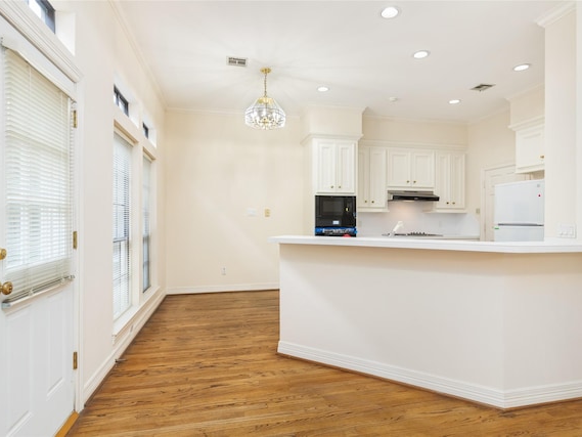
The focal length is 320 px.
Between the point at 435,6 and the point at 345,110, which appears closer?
the point at 435,6

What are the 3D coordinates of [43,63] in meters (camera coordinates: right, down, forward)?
(-1.24, -0.77, 1.63)

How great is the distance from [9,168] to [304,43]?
2763mm

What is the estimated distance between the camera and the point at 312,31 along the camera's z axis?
9.93 ft

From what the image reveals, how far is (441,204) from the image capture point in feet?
18.6

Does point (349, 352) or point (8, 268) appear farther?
point (349, 352)

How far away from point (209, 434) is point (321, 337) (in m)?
1.15

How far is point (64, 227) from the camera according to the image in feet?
6.10

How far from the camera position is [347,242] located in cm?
242

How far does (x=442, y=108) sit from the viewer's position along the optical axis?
509 centimetres

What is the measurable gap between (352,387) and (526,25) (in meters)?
3.50

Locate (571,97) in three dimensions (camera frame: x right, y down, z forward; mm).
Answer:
(2234, -961, 2464)

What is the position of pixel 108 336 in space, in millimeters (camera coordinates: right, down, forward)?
(-1434, 929, 2550)

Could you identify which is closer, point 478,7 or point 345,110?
point 478,7

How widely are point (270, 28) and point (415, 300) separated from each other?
8.97ft

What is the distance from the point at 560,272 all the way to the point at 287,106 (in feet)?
13.5

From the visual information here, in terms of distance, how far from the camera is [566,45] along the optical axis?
101 inches

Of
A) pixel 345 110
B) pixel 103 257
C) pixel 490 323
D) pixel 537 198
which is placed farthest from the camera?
pixel 345 110

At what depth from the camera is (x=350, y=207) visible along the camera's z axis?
16.6ft

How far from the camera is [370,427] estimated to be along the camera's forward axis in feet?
6.05

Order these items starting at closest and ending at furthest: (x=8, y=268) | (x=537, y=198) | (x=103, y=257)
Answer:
(x=8, y=268) → (x=103, y=257) → (x=537, y=198)

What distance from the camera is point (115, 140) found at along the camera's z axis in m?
3.04

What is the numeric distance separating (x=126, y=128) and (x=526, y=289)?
11.5 feet
